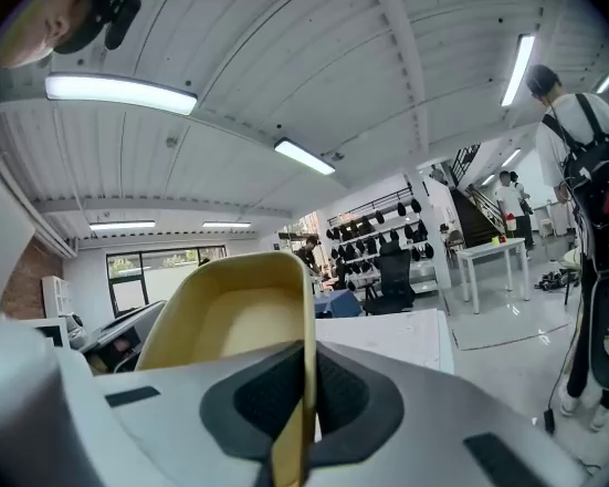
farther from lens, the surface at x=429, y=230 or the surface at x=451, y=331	the surface at x=429, y=230
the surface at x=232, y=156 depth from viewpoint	2.25 meters
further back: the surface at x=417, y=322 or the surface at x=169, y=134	the surface at x=169, y=134
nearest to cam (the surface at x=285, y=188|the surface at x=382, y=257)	the surface at x=382, y=257
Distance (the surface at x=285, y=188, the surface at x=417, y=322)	3.58 meters
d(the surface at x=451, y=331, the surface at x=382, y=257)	1.26 meters
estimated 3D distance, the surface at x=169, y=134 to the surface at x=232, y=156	0.93 meters
